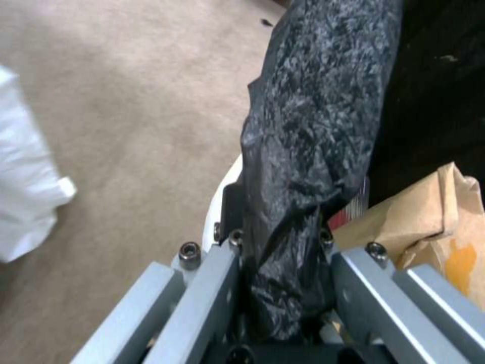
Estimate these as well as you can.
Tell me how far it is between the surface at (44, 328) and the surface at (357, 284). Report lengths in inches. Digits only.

19.4

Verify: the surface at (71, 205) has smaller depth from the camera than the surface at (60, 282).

no

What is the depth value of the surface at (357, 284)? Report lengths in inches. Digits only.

3.5

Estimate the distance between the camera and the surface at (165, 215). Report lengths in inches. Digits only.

21.6

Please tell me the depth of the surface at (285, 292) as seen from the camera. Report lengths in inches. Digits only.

3.6

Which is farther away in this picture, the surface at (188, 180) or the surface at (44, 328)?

surface at (188, 180)

